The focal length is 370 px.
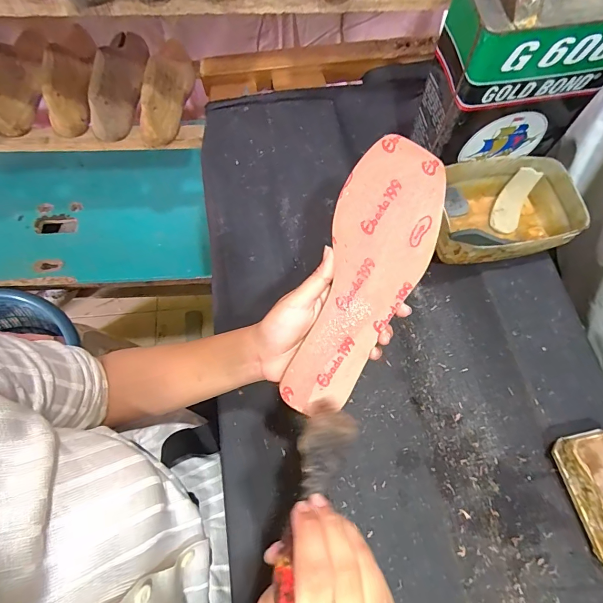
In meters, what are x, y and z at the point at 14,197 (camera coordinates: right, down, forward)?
(-0.645, -0.234, 0.842)

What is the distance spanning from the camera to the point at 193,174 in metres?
0.88

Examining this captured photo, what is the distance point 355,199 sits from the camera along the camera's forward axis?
0.31 metres

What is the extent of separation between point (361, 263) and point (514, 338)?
283 mm

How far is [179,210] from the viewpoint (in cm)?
85.5

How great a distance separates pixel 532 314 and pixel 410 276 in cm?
27.1

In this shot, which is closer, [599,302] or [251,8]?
[251,8]

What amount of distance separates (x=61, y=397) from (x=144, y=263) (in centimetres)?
53.0

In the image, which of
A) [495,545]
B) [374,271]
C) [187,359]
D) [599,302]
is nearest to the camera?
[374,271]

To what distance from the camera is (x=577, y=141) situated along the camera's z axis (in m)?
0.66

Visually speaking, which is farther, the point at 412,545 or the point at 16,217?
the point at 16,217

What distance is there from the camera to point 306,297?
31.1 centimetres

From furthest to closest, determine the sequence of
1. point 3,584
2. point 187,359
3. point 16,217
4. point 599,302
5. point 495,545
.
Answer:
point 16,217 → point 599,302 → point 495,545 → point 187,359 → point 3,584

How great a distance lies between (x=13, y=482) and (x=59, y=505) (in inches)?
1.19

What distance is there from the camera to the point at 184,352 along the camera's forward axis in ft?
1.19

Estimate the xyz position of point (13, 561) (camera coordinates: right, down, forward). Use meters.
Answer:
(-0.142, 0.129, 0.185)

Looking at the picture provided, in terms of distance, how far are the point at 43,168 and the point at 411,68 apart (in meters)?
0.83

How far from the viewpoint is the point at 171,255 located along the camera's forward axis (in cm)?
80.0

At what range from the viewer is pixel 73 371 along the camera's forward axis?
324 millimetres

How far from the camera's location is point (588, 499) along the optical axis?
1.228 ft

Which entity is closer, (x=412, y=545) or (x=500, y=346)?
(x=412, y=545)

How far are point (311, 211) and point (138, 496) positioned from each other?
0.40 meters

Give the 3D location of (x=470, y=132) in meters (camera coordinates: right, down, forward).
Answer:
(0.200, -0.200, 0.445)
